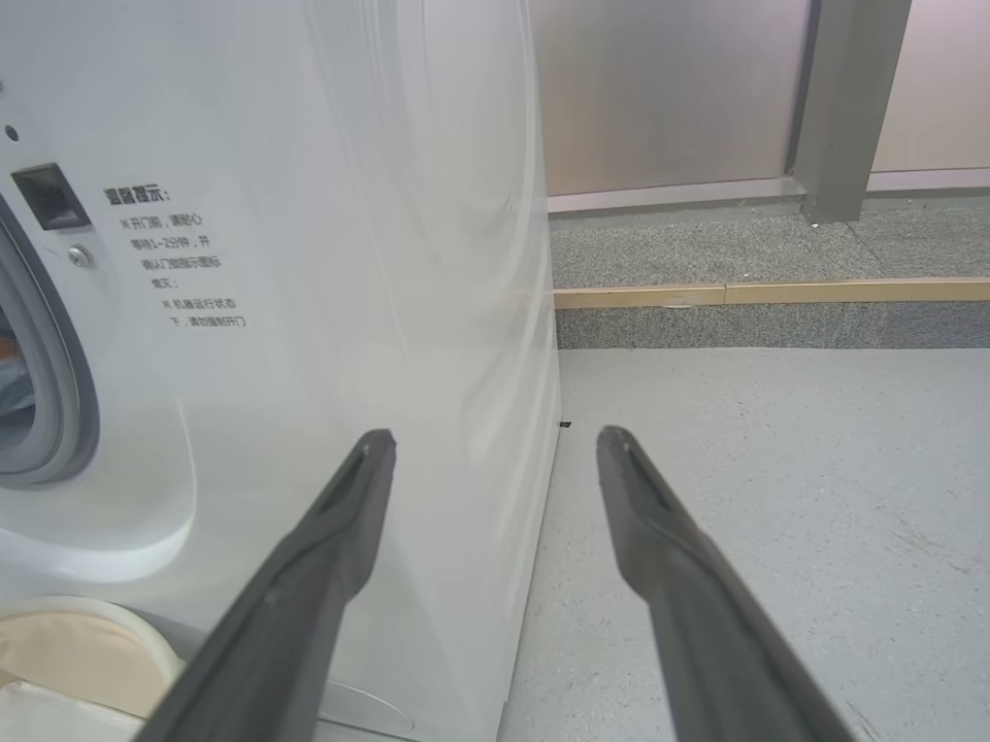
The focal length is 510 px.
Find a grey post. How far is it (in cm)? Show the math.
Position in the image: (854, 47)
Endpoints: (806, 98), (884, 115)
Size in the image = √((884 - 806)² + (115 - 98)²) = 80 px
Physical size ≈ 12.8 cm
Distance = focal length · physical size / size in the image = 510 · 12.8 / 80 = 81.6 cm
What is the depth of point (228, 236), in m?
0.147
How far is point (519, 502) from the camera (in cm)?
47.0
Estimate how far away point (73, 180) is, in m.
0.146
